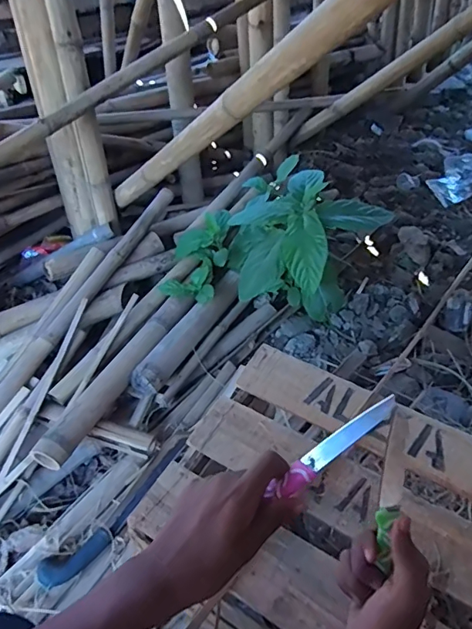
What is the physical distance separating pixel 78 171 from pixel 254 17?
35.50 inches

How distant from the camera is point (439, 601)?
762 mm

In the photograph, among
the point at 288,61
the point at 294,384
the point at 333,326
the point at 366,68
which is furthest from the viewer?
the point at 366,68

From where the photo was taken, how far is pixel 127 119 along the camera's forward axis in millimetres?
1613

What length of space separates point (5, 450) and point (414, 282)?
124.5cm

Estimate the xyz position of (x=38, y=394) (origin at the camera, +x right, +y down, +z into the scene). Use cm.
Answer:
(-46.3, 18.7, 107.5)

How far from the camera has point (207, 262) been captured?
53.29 inches

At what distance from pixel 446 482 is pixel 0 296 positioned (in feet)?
4.564

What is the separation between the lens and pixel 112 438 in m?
1.017

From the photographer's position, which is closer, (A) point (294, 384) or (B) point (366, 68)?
(A) point (294, 384)

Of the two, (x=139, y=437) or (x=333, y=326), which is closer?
(x=139, y=437)

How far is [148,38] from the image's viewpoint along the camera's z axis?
2.177 m

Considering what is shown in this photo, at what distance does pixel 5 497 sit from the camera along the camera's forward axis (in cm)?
95.2

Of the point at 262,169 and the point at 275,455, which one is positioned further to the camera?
the point at 262,169

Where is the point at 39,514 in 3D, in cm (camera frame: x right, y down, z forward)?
(-42.2, 43.0, 98.7)

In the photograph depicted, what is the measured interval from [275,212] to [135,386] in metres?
0.587

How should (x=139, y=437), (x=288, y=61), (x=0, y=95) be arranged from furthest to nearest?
(x=0, y=95), (x=139, y=437), (x=288, y=61)

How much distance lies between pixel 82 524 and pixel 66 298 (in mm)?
577

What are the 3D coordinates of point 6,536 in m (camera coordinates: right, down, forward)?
(-0.472, 0.456, 0.944)

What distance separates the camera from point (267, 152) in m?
1.832

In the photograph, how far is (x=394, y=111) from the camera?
2.471 meters

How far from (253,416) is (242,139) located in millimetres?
1661

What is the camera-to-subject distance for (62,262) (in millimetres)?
1386
